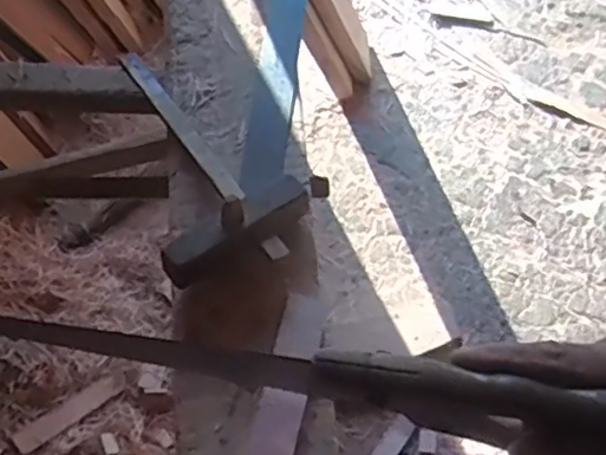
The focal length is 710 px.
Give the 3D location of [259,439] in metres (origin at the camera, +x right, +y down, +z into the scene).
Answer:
(-0.038, 0.182, 0.606)

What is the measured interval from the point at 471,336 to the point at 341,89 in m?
0.57

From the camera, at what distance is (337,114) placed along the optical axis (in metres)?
1.53

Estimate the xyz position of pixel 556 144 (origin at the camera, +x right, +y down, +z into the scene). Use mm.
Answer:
(554, -180, 1543)

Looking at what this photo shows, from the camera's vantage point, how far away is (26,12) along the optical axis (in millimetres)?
1306

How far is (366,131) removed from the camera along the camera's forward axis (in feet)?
5.01

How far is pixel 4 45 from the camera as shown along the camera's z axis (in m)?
1.24

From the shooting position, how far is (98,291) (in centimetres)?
128.3

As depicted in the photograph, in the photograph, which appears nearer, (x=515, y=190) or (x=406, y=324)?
(x=406, y=324)

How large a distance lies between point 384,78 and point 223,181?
973 millimetres

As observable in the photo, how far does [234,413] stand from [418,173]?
3.212 ft

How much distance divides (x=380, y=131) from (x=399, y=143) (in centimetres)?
4.8

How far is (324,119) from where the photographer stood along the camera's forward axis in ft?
5.00

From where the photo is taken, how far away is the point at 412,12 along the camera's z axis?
5.325 ft

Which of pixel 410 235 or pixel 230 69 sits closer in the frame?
pixel 230 69

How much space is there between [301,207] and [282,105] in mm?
128

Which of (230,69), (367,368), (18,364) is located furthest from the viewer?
(18,364)

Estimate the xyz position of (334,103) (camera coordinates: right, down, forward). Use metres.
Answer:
(0.069, -0.269, 1.532)

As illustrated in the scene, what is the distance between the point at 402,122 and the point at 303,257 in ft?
3.07

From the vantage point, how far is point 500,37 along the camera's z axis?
163.8cm

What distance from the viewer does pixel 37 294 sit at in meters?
1.19

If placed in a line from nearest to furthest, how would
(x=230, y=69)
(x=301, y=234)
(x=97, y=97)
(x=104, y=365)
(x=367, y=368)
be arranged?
(x=367, y=368), (x=301, y=234), (x=230, y=69), (x=97, y=97), (x=104, y=365)

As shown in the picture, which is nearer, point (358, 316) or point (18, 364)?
point (18, 364)
